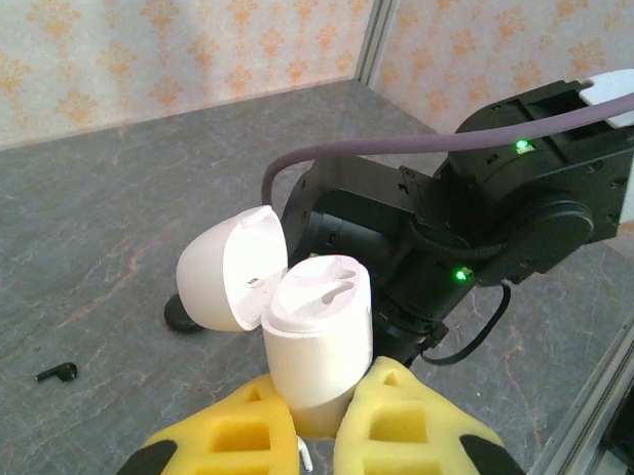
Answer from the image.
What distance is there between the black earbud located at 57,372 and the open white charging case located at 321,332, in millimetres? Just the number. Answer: 382
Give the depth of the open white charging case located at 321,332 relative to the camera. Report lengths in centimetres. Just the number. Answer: 7.1
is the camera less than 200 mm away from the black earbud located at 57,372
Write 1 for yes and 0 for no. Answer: 0
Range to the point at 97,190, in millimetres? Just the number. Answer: 531
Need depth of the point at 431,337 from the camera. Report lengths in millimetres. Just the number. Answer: 270
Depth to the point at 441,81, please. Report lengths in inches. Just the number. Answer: 33.5
